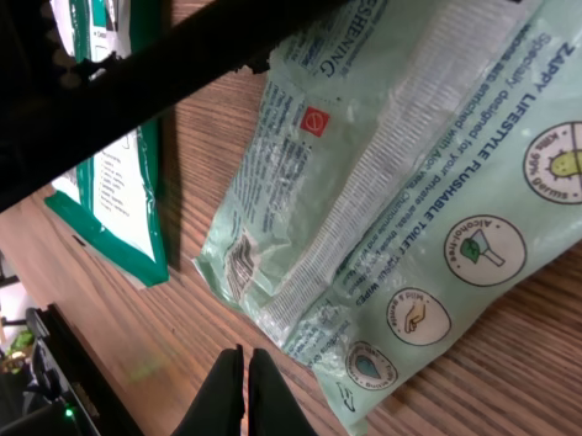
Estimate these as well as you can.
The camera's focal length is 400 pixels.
Give the distance from the end effector fingertips to the wipes pack at pixel (486, 176). [centimeters] No need to be exact.
Answer: 7
Under 2 cm from my fingertips to the small barcode at pixel (239, 270)?
Answer: no
From the fingertips, how far forward (along the gripper axis) is the green packet at pixel (102, 201)? [centimeters] No need to be exact.
Answer: 13
The green packet at pixel (102, 201) sits on which side of the fingers, left or right?
Answer: left
